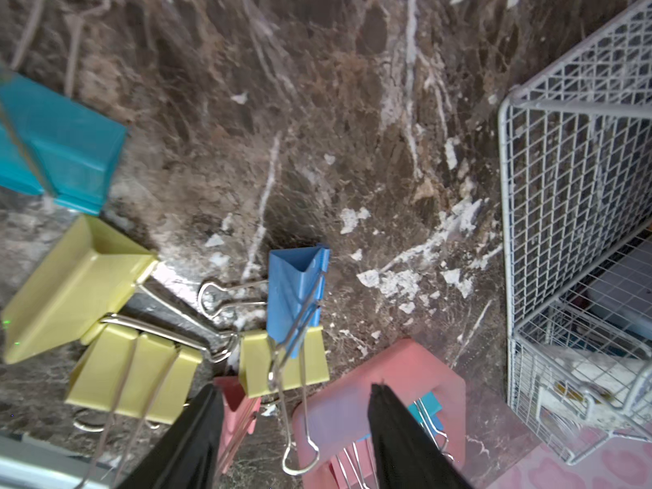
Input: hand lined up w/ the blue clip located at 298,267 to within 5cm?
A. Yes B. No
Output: A
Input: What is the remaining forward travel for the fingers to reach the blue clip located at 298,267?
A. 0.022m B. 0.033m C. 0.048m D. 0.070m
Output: C
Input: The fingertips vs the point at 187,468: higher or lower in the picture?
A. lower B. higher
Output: B
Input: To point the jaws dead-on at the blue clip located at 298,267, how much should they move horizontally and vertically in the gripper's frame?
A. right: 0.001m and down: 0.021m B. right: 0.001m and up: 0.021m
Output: B
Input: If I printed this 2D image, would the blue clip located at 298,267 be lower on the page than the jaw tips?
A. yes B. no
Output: B
